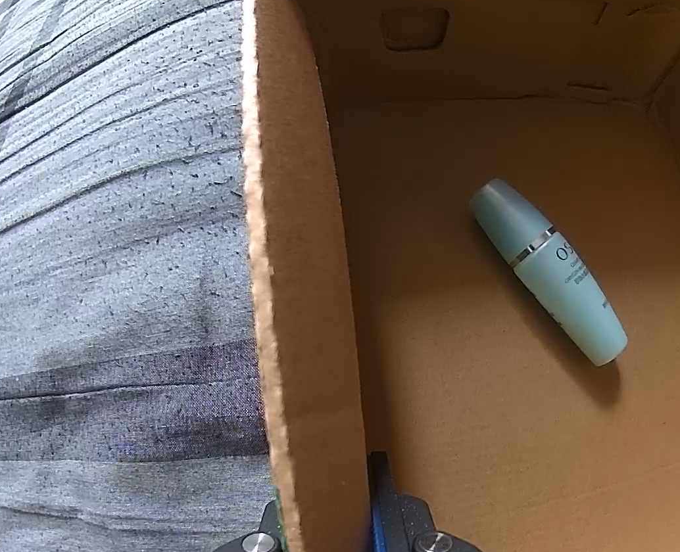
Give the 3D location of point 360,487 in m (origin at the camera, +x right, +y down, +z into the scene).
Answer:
(0.004, 0.046, 0.079)

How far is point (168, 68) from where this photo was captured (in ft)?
0.753

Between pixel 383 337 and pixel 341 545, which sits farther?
pixel 383 337

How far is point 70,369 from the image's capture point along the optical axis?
7.13 inches

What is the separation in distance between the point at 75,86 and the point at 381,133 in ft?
0.817

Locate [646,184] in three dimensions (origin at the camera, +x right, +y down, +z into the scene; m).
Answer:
(0.164, -0.060, 0.171)

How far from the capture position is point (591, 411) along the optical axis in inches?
5.67

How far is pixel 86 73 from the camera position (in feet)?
0.817

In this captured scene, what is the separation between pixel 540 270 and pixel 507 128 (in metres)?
0.085

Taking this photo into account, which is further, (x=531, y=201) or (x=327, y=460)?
(x=531, y=201)

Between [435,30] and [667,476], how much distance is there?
0.232 meters

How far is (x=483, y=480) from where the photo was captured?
0.142 metres

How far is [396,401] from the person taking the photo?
0.155 metres

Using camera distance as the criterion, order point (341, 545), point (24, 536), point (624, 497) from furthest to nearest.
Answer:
1. point (24, 536)
2. point (624, 497)
3. point (341, 545)

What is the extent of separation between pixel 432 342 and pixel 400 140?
0.097m

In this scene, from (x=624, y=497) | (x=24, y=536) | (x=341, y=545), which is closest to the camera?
(x=341, y=545)

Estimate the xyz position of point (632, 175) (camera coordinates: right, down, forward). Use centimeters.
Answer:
(15.5, -6.3, 17.3)

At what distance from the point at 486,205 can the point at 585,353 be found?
0.073 metres

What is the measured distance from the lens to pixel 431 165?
18.2cm

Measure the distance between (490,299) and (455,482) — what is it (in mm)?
77

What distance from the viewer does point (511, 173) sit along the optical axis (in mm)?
178

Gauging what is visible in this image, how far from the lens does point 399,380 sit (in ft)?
0.515

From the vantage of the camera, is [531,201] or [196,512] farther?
[531,201]
